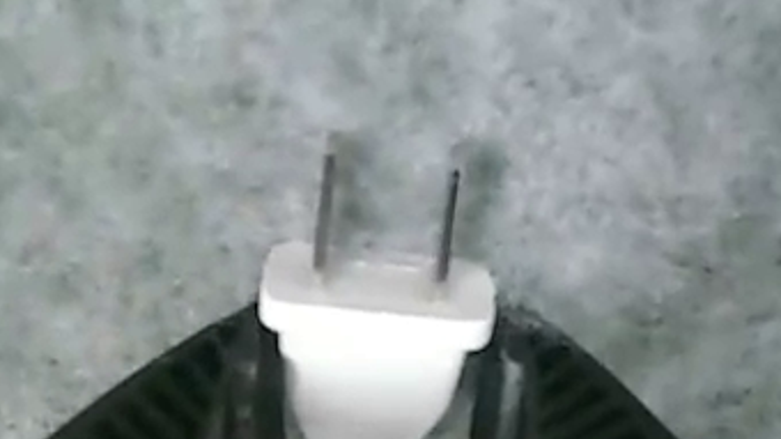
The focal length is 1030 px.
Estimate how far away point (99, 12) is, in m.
0.106
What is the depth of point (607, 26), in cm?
10.6
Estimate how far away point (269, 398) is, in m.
0.111
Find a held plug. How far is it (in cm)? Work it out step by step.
Location: (382, 302)
Endpoints: (260, 305), (452, 398)
Apparent size = √((452 − 260)² + (398 − 305)²) = 213 px
Real size ≈ 2.4 cm
Depth = focal length × real size / apparent size = 1030 × 2.4 / 213 = 11.6 cm
